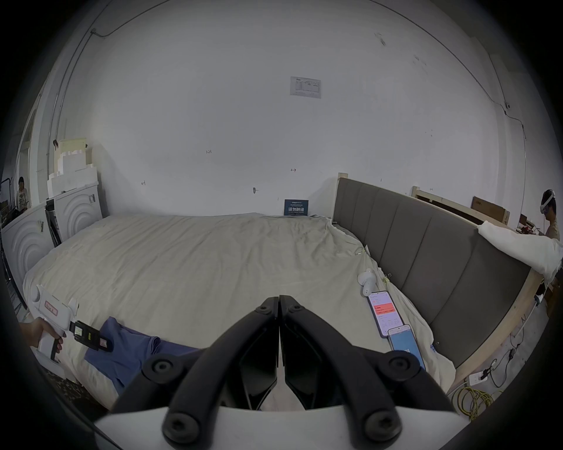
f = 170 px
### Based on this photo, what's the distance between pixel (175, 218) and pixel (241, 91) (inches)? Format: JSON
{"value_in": 39.7}

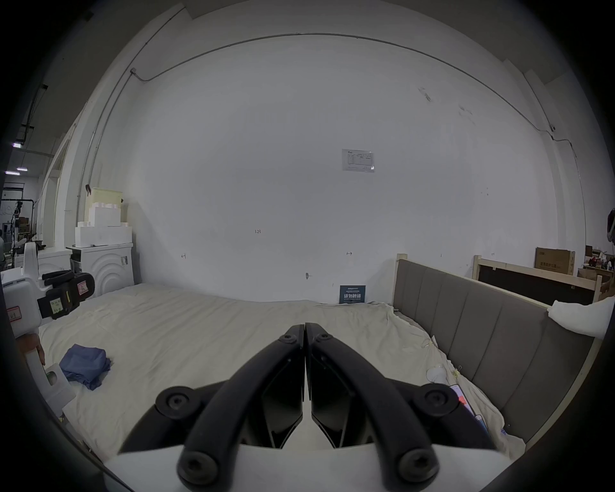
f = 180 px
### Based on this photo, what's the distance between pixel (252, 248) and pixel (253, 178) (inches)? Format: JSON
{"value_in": 18.7}

